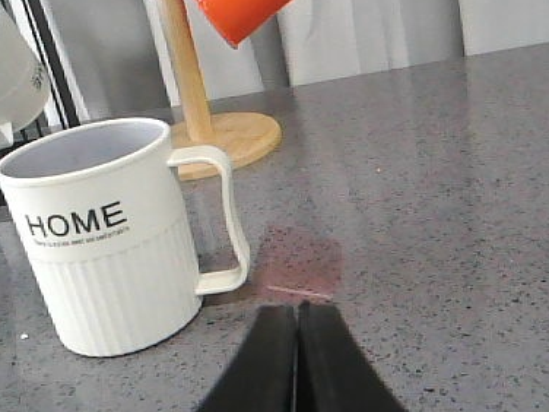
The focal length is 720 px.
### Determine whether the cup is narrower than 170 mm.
yes

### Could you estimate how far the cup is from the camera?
323 mm

